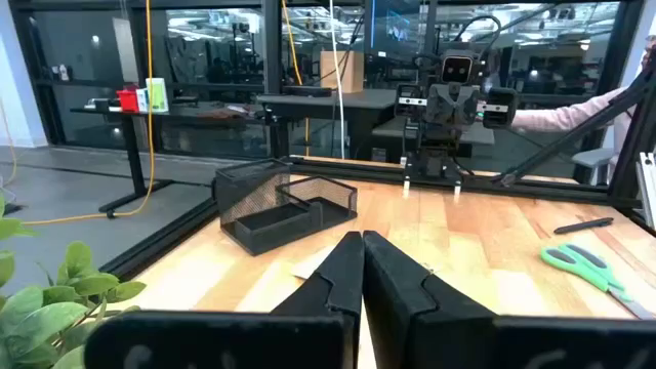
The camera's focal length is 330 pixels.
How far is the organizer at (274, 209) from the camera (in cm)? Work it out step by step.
Real size ≈ 21.6 cm
Edge pixels: (220, 216), (344, 185)
Apparent size = sqrt((344 - 220)^2 + (216 - 185)^2) = 128 px
Distance from the camera = focal length * real size / apparent size = 330 * 21.6 / 128 = 55.7 cm
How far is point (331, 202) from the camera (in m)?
0.58
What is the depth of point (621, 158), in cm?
62.9
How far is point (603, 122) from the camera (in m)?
0.61
